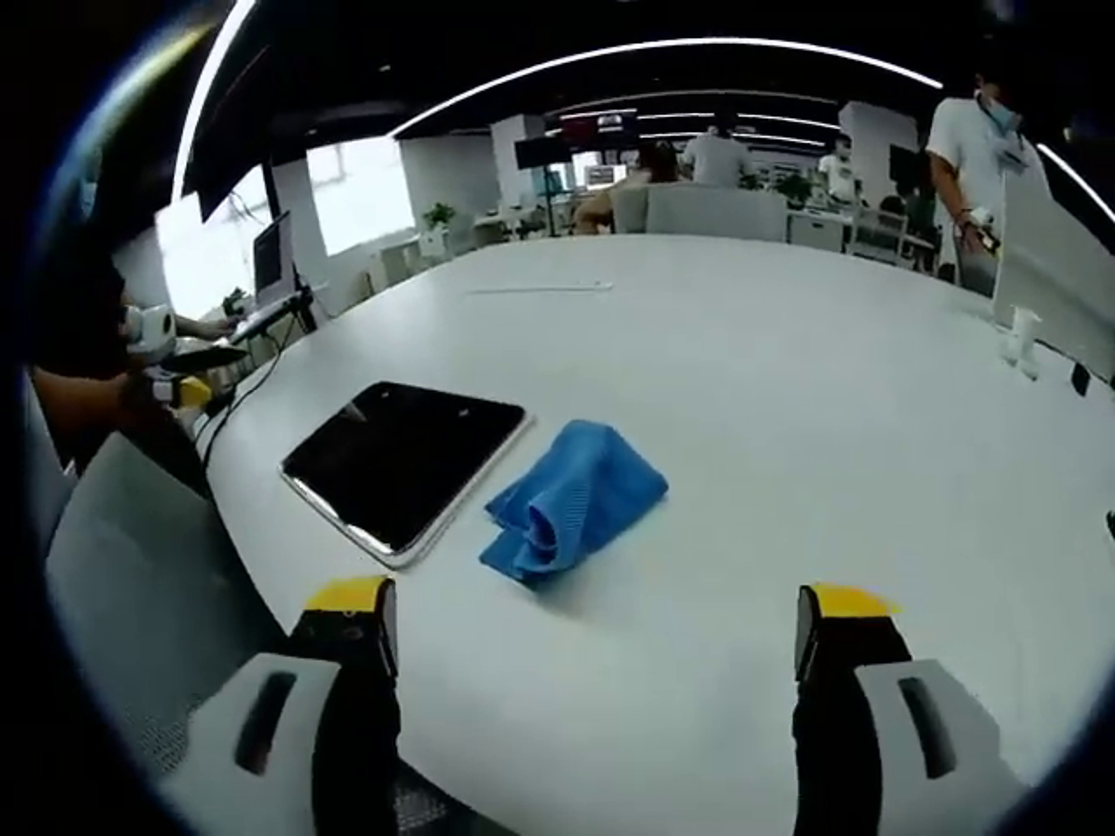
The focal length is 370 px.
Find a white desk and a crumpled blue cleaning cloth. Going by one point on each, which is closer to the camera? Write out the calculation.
White desk: pixel (784, 401), depth ≈ 26.7 cm
Crumpled blue cleaning cloth: pixel (572, 500), depth ≈ 16.7 cm
Depths: 16.7 < 26.7
Closer to the camera: crumpled blue cleaning cloth
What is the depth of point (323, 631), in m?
0.06
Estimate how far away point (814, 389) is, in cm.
27.6
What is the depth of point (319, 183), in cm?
288.1
